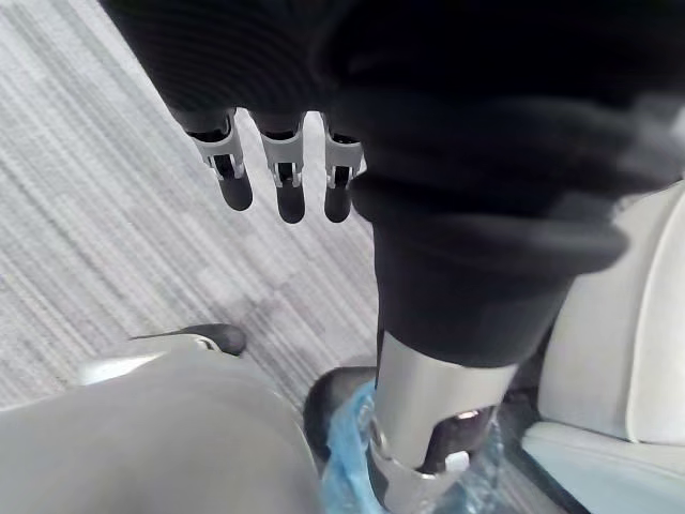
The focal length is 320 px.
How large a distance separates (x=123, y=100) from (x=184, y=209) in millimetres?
201

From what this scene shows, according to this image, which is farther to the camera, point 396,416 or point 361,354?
point 361,354

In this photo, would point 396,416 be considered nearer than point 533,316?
No

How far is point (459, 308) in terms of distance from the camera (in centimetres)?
6.5

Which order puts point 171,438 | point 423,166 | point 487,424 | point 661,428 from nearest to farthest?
point 423,166, point 487,424, point 171,438, point 661,428

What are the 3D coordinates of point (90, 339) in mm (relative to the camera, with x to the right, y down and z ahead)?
(-375, 105, 466)

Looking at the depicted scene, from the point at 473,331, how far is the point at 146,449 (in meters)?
0.122

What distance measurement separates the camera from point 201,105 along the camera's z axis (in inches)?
3.41

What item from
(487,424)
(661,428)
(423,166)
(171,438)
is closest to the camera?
(423,166)

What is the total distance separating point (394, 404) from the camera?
85 millimetres

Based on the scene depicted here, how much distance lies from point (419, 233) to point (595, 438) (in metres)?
0.656

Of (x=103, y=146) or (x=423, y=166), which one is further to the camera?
(x=103, y=146)

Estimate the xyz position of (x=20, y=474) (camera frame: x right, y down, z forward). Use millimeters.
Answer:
(-93, 59, 88)

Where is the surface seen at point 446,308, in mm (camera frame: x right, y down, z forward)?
(20, 9, 66)

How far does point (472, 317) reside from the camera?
0.213 ft

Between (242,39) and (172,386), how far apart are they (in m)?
0.252

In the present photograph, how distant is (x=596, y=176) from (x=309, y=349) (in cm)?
56.5

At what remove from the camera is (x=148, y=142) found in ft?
1.742

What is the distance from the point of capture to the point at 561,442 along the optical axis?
56.8 centimetres

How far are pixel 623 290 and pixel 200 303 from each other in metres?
0.732

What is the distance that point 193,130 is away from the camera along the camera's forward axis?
0.114 m

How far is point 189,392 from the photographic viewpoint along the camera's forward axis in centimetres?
23.9

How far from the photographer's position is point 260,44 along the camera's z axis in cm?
6.3
